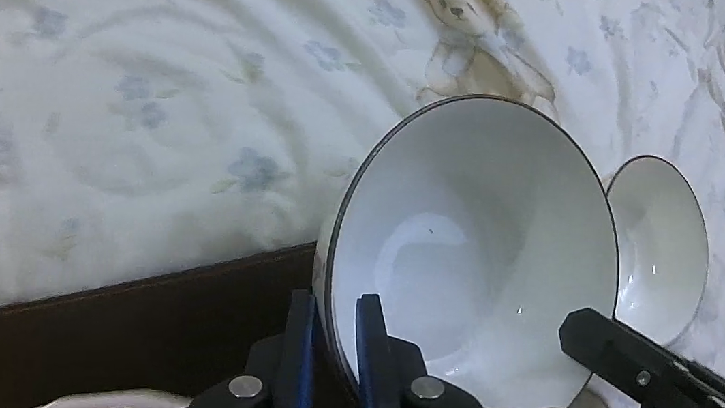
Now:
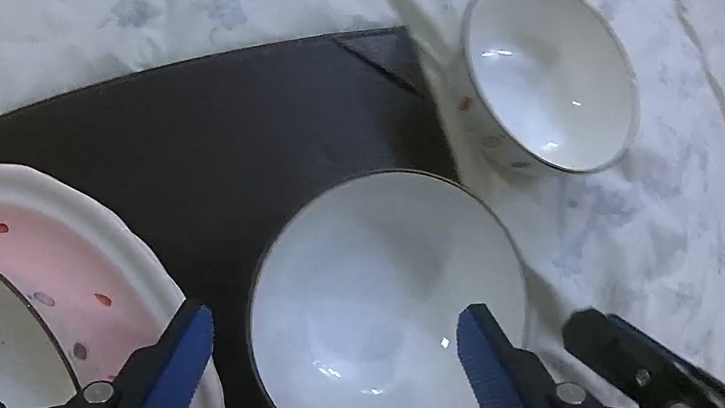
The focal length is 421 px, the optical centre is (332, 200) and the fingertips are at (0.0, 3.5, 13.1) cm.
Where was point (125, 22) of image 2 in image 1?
[249, 187]
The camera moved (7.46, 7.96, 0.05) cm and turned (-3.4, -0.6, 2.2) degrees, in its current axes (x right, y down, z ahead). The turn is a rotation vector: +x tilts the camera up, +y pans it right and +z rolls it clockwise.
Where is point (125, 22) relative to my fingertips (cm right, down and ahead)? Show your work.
Match in image 1: (249, 187)
Lens distortion: too large to triangulate
Estimated depth ≈ 19.3 cm
Right of the camera ≈ -11.3 cm
Down from the camera ≈ -9.6 cm
From the fingertips = (right, down, depth) − fingertips = (-11.3, -9.6, 19.3) − (0.0, 3.5, 13.1) = (-11.3, -13.1, 6.2) cm
Between the fingers? no
